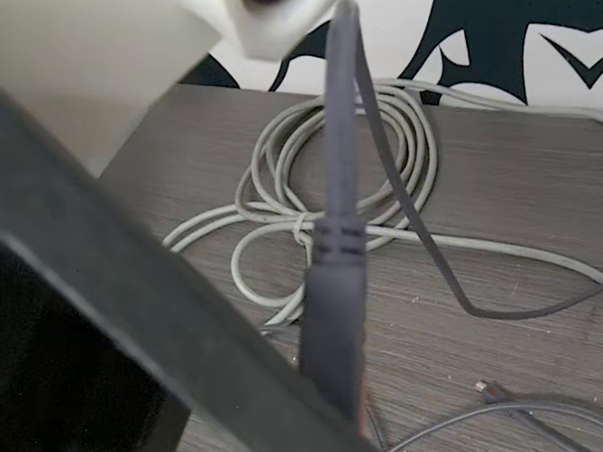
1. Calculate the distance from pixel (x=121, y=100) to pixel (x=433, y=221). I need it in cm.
About 44.6 centimetres, straight-line.
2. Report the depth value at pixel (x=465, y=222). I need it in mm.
It's about 516 millimetres away.
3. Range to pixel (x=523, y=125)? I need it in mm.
The camera is 556 millimetres from pixel (x=523, y=125).
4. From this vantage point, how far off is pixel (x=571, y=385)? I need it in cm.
Its depth is about 38.9 centimetres.
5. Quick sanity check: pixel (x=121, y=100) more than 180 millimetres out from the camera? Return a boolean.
False
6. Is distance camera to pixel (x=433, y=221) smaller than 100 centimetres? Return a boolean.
True
